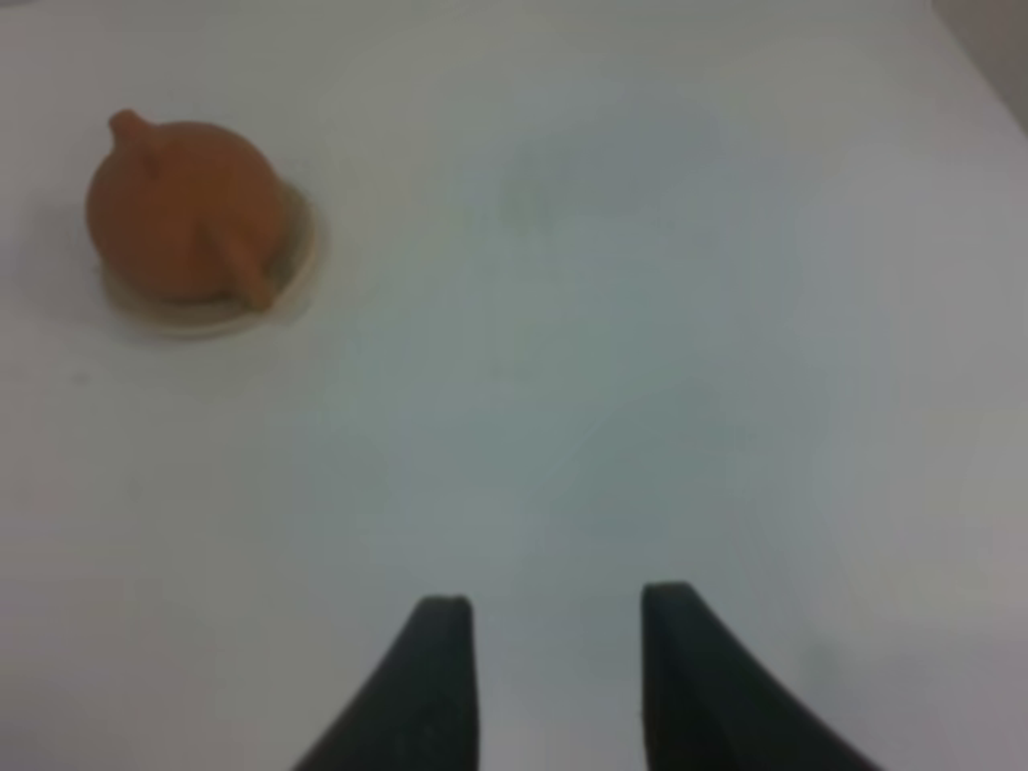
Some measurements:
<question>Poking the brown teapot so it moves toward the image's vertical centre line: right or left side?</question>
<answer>Left</answer>
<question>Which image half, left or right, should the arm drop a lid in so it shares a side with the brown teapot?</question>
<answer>Left</answer>
